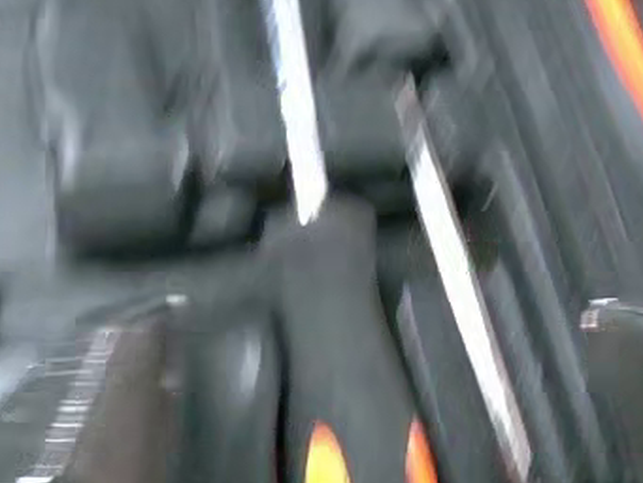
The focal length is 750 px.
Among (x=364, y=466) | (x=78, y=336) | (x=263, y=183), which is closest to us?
(x=78, y=336)

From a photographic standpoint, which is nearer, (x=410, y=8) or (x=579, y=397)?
(x=579, y=397)

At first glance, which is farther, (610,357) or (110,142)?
(110,142)

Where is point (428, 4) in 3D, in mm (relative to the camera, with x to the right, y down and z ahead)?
(23, -49, 159)

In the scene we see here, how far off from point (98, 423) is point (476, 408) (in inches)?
3.12

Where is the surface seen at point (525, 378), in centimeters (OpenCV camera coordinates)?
(3.7, 2.5, 13.4)

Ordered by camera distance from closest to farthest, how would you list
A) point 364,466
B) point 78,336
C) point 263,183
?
1. point 78,336
2. point 364,466
3. point 263,183

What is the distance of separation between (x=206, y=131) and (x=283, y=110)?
0.050ft

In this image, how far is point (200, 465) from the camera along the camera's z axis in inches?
4.49

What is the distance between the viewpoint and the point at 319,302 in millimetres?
130

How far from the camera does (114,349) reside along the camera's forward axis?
77 millimetres

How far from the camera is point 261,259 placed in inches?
5.38

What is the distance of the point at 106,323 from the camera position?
85 millimetres

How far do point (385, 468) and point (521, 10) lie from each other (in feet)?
0.326

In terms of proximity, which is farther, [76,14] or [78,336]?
[76,14]

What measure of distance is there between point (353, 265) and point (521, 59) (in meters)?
0.057

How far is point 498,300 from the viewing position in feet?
0.460

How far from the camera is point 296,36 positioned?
153 millimetres

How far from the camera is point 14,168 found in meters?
0.143

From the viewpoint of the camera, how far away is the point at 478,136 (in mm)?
149

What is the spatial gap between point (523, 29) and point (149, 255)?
0.291ft

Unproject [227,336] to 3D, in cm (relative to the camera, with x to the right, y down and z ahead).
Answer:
(-1.6, 1.6, 12.7)
